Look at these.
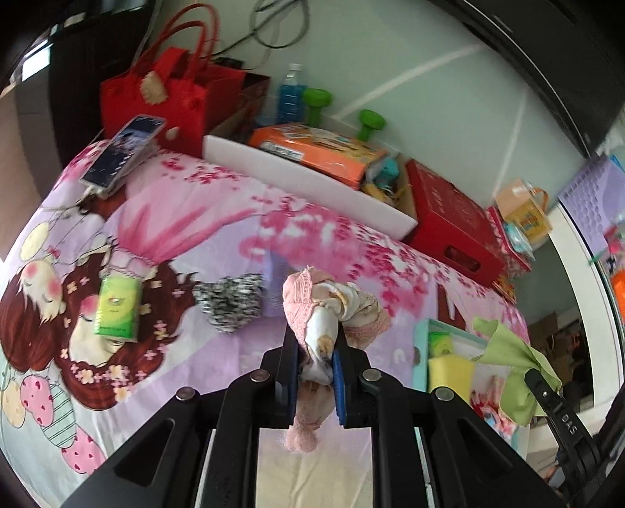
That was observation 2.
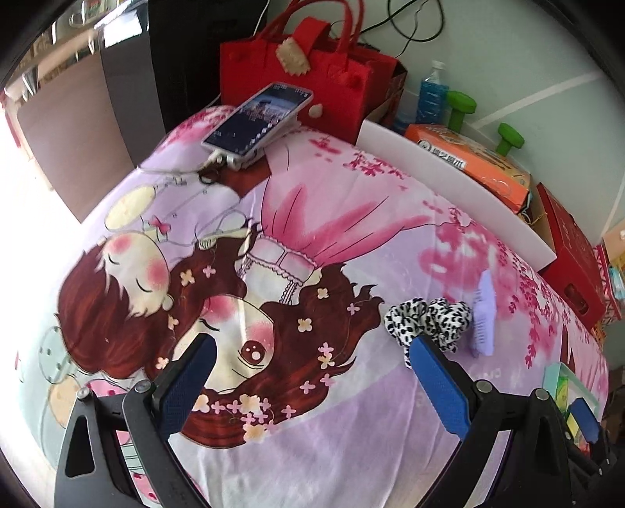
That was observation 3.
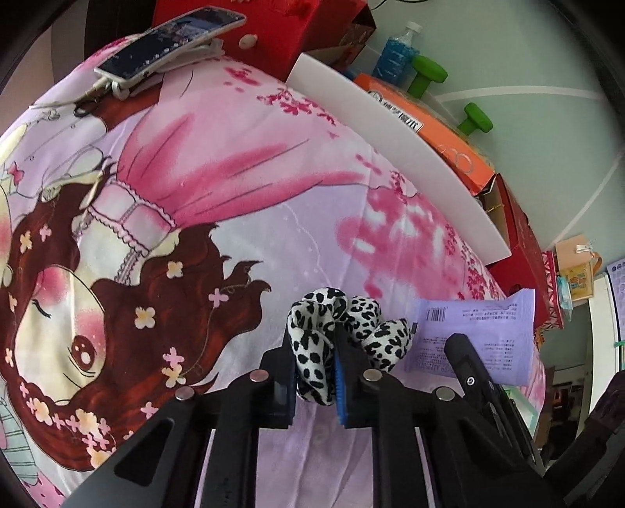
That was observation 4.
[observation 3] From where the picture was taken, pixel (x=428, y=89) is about 376 mm away.
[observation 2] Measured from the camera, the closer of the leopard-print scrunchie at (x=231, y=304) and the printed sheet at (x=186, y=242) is the leopard-print scrunchie.
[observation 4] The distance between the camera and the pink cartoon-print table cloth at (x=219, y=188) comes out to 142 mm.
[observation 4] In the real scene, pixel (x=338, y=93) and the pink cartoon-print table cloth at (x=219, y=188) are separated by 194 mm, point to point.
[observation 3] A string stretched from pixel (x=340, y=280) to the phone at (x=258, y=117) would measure 234 mm.
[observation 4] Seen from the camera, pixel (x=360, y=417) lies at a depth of 64 mm.
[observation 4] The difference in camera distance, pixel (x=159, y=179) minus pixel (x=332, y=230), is -49 mm.
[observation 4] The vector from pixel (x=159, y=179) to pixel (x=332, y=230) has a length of 126 mm.
